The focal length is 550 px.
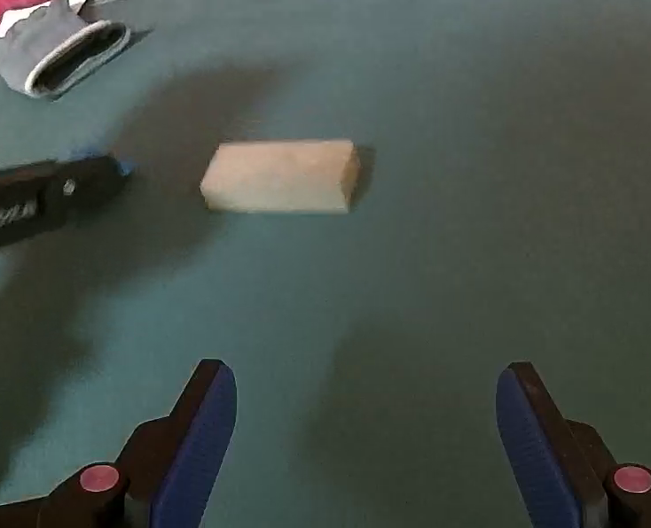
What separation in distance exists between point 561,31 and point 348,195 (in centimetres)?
16.9

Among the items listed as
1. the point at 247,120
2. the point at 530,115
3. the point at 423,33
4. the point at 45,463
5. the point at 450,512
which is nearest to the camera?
the point at 450,512

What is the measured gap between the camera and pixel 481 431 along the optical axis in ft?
0.460

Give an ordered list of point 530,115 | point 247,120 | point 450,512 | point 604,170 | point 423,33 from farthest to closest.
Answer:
point 423,33 > point 247,120 > point 530,115 > point 604,170 > point 450,512

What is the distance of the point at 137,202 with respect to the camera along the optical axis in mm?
239

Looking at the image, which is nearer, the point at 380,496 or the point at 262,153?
the point at 380,496

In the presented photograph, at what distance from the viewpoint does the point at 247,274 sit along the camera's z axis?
0.643ft

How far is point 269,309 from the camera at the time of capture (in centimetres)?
18.4

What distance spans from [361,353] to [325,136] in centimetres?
11.4

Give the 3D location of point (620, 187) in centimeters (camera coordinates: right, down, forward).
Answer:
(11.1, -2.8, 18.4)

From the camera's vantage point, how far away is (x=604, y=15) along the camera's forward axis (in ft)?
0.877

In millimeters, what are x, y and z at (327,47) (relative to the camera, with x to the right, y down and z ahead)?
(0, -124, 296)

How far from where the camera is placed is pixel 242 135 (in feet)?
0.836

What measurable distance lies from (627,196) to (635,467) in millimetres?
137

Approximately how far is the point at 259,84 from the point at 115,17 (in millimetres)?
240

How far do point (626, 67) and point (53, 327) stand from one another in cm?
28.9

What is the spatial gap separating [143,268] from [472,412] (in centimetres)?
13.6

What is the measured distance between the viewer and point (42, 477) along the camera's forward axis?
0.156 metres

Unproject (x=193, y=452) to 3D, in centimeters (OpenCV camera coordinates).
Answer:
(-2.3, 3.3, 8.9)

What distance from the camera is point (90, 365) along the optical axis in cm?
18.3

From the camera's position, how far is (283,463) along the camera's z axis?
0.481ft

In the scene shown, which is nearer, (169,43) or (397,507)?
(397,507)

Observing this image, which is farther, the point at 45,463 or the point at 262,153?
the point at 262,153
